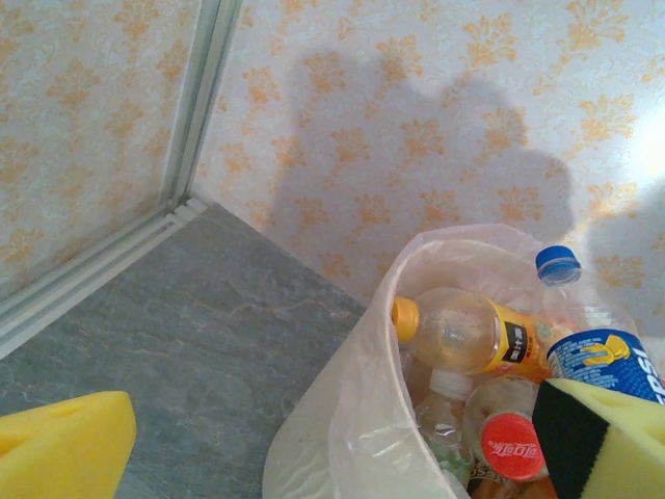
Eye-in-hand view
The in-plane displacement between the gripper axis and the red cap at pixel (509,447) amounts to 3.5 in right and 4.1 in down.
Along where the gripper points, the separation between its tips and the orange-capped bottle at pixel (473,333) is 6.7 in.
The lateral offset of the orange-capped bottle at pixel (473,333) from the gripper fingertips is 4.0 in right.
